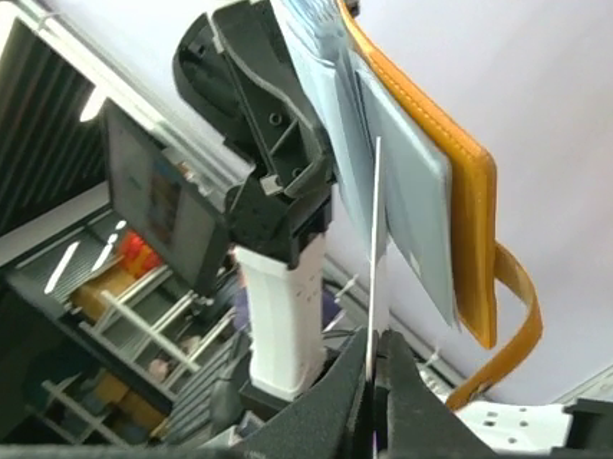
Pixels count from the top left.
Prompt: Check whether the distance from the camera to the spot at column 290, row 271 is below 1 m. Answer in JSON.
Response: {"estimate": true}

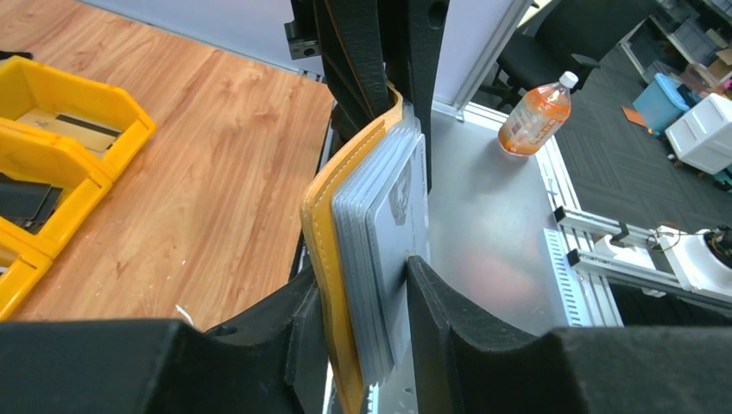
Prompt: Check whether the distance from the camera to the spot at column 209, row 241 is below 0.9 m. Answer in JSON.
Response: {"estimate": true}

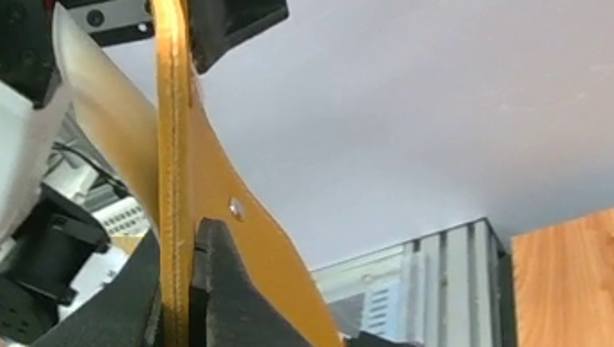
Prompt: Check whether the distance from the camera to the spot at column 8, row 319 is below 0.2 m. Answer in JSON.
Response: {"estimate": false}

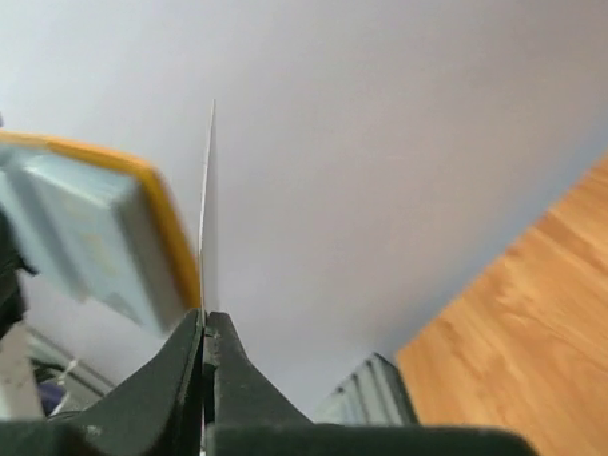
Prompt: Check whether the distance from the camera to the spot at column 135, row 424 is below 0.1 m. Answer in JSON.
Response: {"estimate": true}

